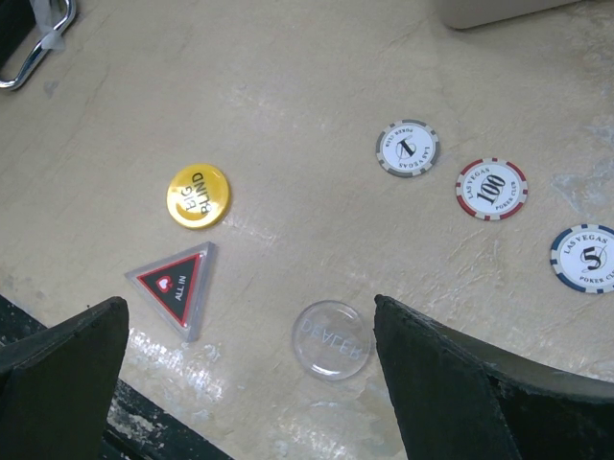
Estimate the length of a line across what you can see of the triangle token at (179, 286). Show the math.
Physical size ≈ 6.1 cm
Edges: (169, 257), (198, 335)
Apparent size = √((198 - 169)² + (335 - 257)²) = 83 px
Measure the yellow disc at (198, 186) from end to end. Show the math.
Physical size ≈ 4.9 cm
Edges: (198, 164), (198, 227)
Apparent size = 227 - 164 = 63 px
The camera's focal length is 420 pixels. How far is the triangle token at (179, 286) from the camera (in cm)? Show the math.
Depth = focal length · physical size / apparent size = 420 · 6.1 / 83 = 30.9 cm
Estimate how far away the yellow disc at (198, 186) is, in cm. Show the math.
Depth = focal length · physical size / apparent size = 420 · 4.9 / 63 = 32.7 cm
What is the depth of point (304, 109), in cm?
30.3
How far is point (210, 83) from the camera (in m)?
0.33
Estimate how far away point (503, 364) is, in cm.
8.4
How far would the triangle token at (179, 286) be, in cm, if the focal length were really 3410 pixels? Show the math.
Depth = focal length · physical size / apparent size = 3410 · 6.1 / 83 = 250.6 cm
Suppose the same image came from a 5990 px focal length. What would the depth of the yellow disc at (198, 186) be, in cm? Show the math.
Depth = focal length · physical size / apparent size = 5990 · 4.9 / 63 = 465.9 cm
